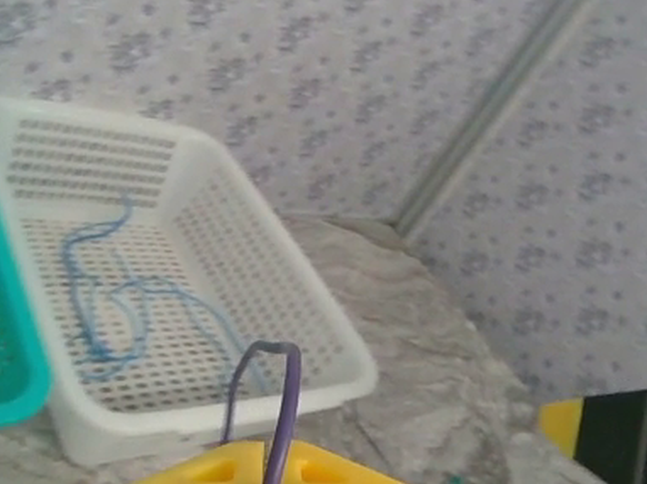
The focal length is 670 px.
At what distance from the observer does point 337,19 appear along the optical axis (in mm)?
737

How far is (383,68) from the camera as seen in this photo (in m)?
0.83

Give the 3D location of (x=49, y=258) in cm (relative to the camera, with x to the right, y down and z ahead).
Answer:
(-24.7, 1.4, 57.8)

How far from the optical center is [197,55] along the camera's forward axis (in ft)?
2.19

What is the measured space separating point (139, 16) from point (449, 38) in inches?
16.49

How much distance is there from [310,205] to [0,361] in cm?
60.3

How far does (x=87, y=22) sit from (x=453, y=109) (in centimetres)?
55.3

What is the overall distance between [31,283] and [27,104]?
0.23m

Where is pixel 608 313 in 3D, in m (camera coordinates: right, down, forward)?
(0.354, 0.089, 0.868)

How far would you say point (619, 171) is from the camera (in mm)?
865

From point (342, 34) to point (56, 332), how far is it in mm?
501

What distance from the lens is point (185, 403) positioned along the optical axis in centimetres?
53.7

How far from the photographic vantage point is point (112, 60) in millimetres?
619

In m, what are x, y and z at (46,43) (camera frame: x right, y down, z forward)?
(-0.249, -0.179, 0.571)

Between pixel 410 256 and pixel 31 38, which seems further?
pixel 410 256

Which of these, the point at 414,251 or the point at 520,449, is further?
the point at 414,251

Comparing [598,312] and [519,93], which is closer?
[598,312]

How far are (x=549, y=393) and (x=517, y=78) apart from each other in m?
0.43

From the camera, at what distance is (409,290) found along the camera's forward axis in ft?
2.96

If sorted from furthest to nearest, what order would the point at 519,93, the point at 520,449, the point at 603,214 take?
the point at 519,93 → the point at 603,214 → the point at 520,449

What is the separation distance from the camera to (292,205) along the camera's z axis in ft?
3.03

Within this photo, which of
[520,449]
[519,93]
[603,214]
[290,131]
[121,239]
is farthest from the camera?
[519,93]

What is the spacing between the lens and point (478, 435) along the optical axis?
730mm
